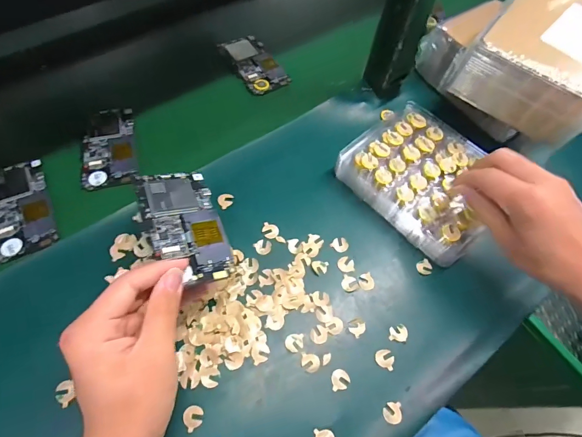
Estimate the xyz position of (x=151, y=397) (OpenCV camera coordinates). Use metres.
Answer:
(-0.094, 0.120, 0.246)

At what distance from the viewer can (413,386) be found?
354 millimetres

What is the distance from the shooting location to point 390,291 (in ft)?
1.320

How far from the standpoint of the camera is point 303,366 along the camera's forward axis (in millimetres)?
354

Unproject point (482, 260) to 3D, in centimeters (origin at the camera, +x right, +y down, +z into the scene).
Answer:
(21.6, 4.7, 42.0)

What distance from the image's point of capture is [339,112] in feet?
1.673

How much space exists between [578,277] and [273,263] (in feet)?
0.893

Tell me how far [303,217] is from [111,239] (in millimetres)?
212

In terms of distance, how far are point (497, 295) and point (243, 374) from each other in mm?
281

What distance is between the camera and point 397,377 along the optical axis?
0.358 meters

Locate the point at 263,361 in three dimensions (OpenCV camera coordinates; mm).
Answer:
(-26, 137, 353)

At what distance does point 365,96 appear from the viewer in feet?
1.734

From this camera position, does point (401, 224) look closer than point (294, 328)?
No

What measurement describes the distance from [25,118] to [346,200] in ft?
1.899

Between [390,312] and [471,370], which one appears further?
[390,312]

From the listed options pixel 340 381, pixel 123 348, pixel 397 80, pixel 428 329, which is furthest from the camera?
pixel 397 80

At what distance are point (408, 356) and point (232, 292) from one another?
188 mm

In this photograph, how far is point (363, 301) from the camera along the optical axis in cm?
39.2

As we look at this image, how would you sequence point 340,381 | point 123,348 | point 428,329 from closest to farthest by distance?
point 123,348 < point 340,381 < point 428,329

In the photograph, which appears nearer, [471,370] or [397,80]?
[471,370]

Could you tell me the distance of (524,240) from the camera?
1.073 ft

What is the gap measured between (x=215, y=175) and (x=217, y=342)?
7.48 inches

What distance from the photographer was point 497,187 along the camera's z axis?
336 millimetres
